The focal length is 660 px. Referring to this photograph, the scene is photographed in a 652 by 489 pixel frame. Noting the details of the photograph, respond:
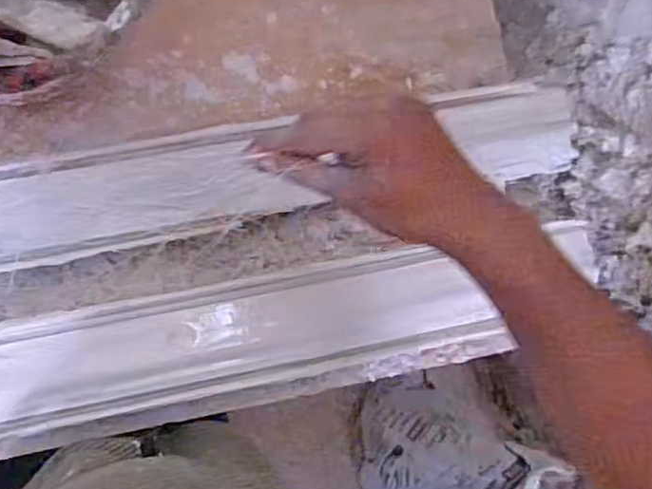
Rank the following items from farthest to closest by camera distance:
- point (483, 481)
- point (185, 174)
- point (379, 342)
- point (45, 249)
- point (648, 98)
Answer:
point (483, 481) > point (648, 98) > point (379, 342) > point (185, 174) > point (45, 249)

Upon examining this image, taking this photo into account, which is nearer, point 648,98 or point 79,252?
point 79,252

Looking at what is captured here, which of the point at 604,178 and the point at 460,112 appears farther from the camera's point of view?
the point at 604,178

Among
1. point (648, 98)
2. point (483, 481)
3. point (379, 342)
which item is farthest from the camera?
point (483, 481)

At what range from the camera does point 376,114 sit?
423 millimetres

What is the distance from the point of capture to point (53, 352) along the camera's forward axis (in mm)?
563

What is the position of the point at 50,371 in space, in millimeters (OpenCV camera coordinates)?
(-254, 118, 565)

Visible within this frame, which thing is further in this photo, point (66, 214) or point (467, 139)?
point (467, 139)

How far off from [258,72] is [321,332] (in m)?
0.288

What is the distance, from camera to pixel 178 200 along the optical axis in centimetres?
62.2

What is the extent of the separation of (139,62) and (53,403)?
35.9cm

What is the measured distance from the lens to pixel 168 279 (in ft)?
2.135

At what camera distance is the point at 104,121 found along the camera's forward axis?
0.654 m

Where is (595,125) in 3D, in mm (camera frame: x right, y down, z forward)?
(348, -161, 1012)

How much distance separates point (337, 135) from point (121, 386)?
0.345 metres

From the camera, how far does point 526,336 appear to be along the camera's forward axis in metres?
0.446

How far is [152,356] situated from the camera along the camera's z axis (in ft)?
2.031

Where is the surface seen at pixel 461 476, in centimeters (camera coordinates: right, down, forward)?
(22.2, 41.5, 125.1)

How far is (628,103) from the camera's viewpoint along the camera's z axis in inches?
37.77

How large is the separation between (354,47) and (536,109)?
0.199m

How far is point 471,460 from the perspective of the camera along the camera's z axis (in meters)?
1.245

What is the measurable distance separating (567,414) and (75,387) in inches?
15.90

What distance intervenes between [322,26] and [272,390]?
0.400 m
